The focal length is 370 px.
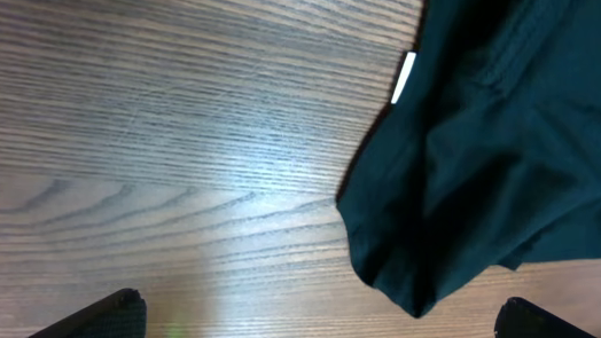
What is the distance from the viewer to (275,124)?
0.618 feet

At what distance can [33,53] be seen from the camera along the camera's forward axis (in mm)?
155

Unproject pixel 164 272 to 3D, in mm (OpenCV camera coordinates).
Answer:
(-85, 65, 237)

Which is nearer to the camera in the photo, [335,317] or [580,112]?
[580,112]

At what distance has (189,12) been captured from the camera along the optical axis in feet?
0.504

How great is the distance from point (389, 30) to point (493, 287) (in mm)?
250

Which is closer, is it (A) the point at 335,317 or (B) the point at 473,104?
(B) the point at 473,104

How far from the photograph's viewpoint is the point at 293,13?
0.159 meters

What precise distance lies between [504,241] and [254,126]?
169 mm

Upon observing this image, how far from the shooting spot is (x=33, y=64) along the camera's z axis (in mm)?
158

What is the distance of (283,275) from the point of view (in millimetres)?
256

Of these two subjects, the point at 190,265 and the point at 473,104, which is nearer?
the point at 473,104

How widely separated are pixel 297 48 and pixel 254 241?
0.399 ft

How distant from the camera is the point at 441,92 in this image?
190mm

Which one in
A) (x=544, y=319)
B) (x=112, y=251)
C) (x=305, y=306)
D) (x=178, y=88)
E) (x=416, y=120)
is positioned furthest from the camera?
(x=305, y=306)

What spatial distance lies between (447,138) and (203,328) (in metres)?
0.218

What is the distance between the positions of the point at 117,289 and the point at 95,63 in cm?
14.7

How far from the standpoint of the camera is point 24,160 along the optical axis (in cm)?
18.1

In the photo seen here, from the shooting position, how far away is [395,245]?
9.62 inches

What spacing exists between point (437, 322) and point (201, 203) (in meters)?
0.245

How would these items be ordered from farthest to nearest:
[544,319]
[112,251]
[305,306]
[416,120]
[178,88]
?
1. [305,306]
2. [112,251]
3. [416,120]
4. [178,88]
5. [544,319]

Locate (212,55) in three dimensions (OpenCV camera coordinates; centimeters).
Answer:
(-3.8, -4.9, 16.5)

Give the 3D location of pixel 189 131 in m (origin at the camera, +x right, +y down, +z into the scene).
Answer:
(-0.053, -0.018, 0.184)
